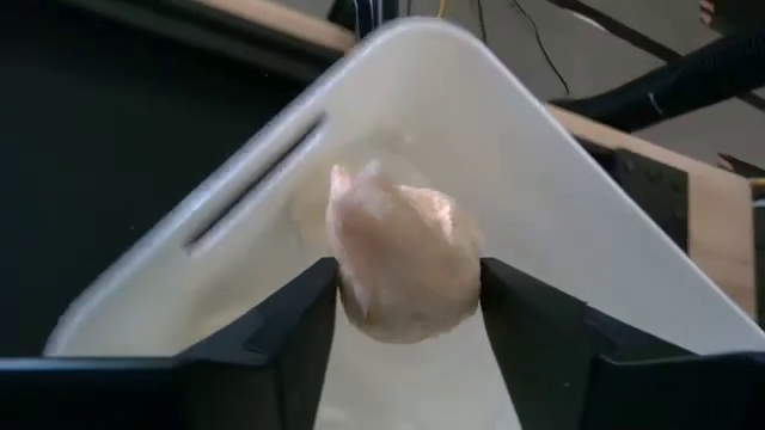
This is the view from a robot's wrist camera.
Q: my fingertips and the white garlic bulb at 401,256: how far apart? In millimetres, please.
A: 11
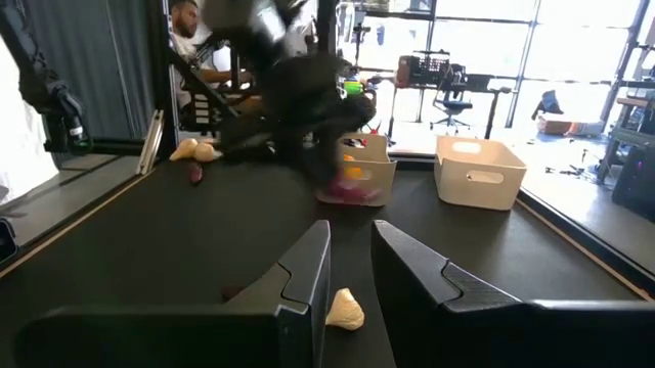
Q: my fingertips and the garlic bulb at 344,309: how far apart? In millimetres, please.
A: 214
